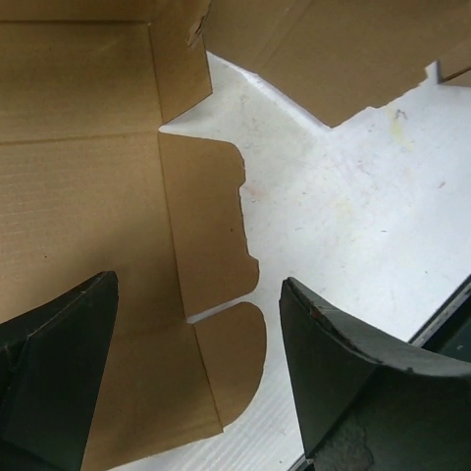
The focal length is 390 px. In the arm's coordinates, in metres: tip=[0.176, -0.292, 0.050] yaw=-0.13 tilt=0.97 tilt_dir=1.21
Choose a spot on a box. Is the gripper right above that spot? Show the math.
Box: pixel (26, 196)
Going straight down, the gripper lands at: (178, 279)
Error right in the image ≈ -0.065 m
Error up in the image ≈ 0.036 m
Image right, in the arm's axes = (cos(yaw), sin(yaw)) = (cos(-0.13), sin(-0.13)) = (0.992, -0.130)
Image up, in the arm's axes = (-sin(yaw), cos(yaw)) = (0.130, 0.992)
Move = error right × image right + error up × image up = -0.065 × (0.992, -0.130) + 0.036 × (0.130, 0.992) = (-0.060, 0.044) m
New position = tip + move = (0.176, -0.292) + (-0.060, 0.044) = (0.116, -0.248) m
Length of the move = √((-0.060)² + 0.044²) = 0.074 m
Lined up (within 0.02 m)? 0.074 ≥ 0.02, so no
